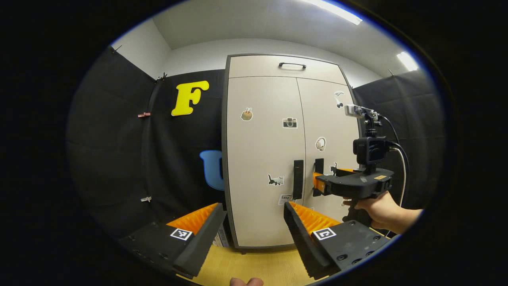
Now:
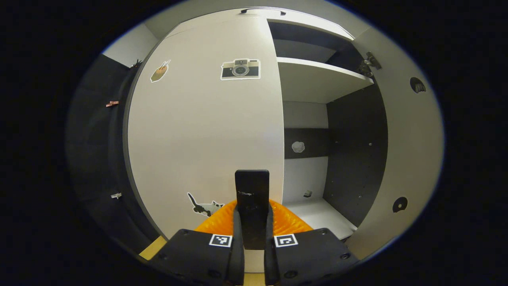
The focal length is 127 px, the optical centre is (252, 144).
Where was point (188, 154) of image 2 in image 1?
[270, 158]
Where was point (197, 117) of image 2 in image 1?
[274, 143]
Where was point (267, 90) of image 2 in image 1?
[299, 134]
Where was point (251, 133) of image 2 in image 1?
[294, 150]
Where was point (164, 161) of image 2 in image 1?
[257, 161]
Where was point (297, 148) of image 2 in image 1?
hidden
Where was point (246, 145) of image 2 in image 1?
[292, 154]
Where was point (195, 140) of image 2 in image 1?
[274, 152]
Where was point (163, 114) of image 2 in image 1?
[256, 141]
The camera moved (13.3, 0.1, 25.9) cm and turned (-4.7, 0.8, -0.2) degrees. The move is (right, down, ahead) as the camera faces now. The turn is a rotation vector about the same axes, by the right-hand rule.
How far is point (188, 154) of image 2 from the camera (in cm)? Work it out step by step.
In image 1: (270, 158)
Lens distortion: too large to triangulate
Depth ≈ 14.5 cm
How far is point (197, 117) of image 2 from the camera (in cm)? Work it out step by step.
In image 1: (274, 143)
Lens distortion: too large to triangulate
Depth ≈ 14.3 cm
